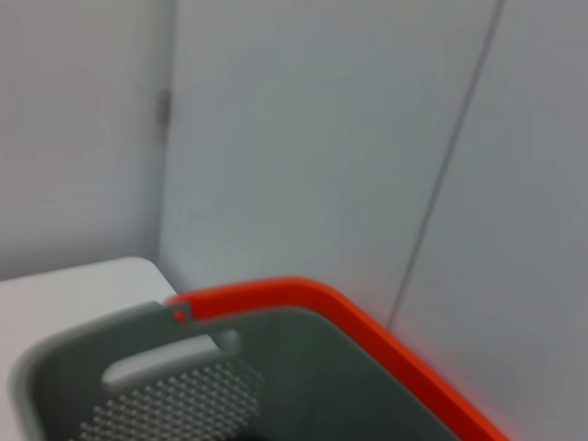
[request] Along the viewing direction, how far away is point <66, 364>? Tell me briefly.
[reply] The range from the camera to point <66, 364> is 393 millimeters.
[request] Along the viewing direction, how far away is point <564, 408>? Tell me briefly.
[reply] The range from the camera to point <564, 408> is 370 millimeters.
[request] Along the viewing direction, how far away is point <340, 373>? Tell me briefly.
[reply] The range from the camera to point <340, 373> is 509 millimeters.
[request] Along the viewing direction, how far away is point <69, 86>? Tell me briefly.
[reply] The range from the camera to point <69, 86> is 663 millimeters.
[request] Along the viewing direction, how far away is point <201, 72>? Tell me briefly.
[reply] The range from the camera to point <201, 72> is 660 millimeters.
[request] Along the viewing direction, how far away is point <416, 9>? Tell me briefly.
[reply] The range from the camera to point <416, 9> is 406 millimeters.
